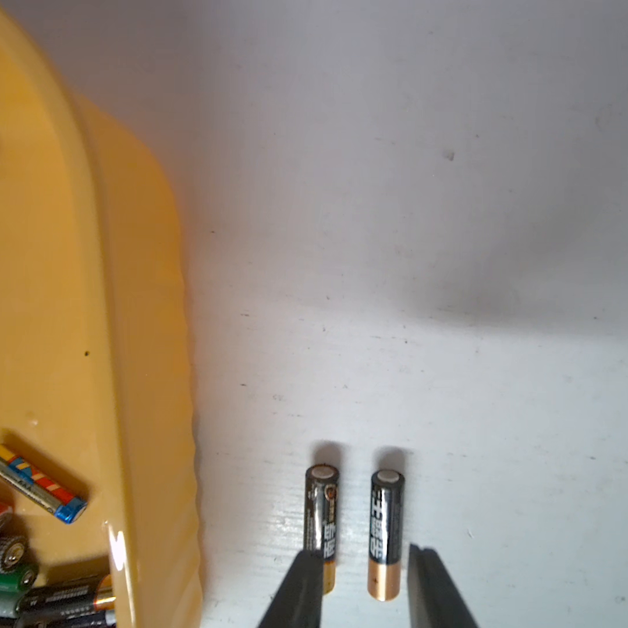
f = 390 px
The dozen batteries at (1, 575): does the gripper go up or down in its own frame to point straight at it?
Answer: down
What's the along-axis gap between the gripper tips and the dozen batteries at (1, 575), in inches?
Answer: about 1.8 in
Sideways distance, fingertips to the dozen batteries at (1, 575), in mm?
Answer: left 155 mm
